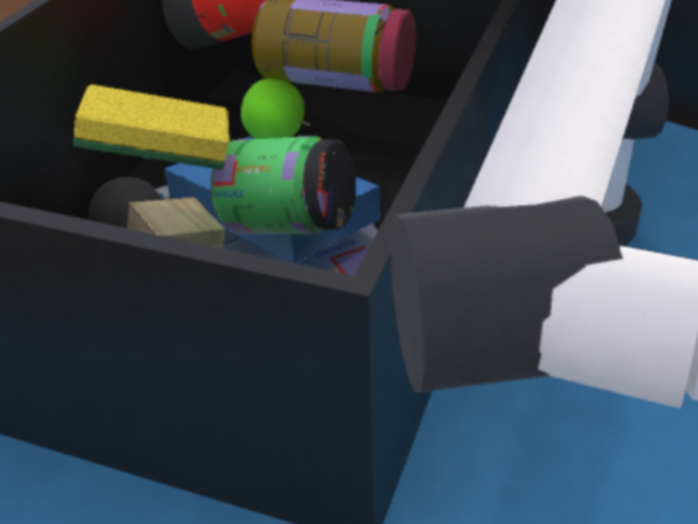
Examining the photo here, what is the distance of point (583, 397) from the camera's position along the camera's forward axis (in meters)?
0.661

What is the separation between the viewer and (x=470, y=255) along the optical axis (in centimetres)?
29.7

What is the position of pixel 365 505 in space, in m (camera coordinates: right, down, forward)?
(0.010, 0.152, 0.540)

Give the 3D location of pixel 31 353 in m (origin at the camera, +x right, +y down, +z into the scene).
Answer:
(-0.209, 0.060, 0.566)

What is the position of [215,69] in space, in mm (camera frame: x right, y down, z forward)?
(-165, -238, 1054)

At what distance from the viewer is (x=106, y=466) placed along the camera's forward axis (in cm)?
62.3

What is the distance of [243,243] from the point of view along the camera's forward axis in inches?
30.88

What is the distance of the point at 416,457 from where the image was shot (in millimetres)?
622

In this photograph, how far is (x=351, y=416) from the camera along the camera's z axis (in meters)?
0.490

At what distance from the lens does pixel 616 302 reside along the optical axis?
0.945ft

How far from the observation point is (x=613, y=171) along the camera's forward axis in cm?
75.7

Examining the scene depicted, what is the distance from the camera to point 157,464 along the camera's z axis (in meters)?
0.597
